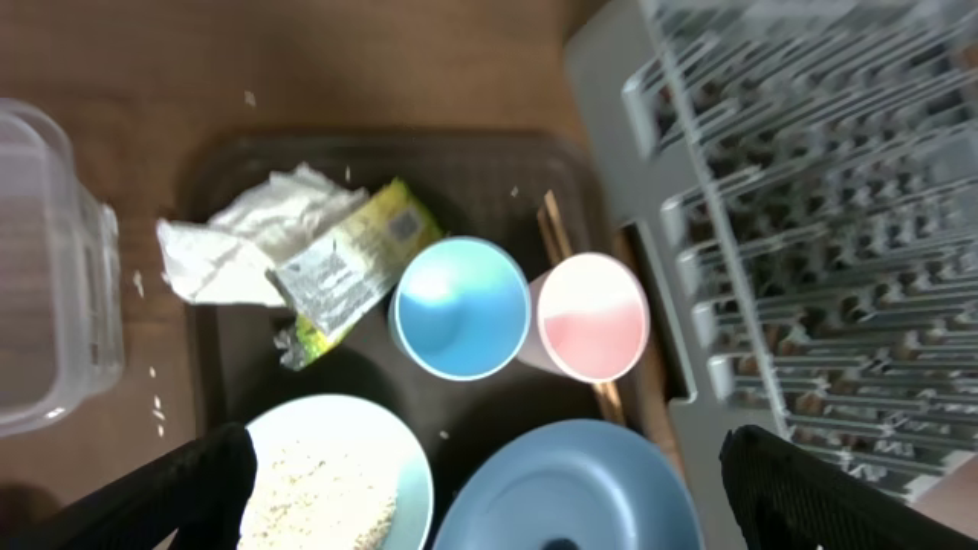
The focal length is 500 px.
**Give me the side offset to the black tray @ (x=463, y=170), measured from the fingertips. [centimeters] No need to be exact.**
2 centimeters to the left

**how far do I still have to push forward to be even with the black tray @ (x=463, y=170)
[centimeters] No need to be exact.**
Approximately 30 centimeters

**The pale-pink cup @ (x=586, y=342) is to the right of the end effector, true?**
Yes

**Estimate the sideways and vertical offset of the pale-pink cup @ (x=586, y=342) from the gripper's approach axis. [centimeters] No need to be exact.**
6 centimeters to the right / 11 centimeters down

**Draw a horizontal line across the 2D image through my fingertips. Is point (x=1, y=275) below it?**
No

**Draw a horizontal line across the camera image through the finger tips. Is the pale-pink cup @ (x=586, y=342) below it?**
No

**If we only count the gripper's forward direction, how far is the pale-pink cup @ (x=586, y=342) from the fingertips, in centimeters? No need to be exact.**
Approximately 21 centimeters

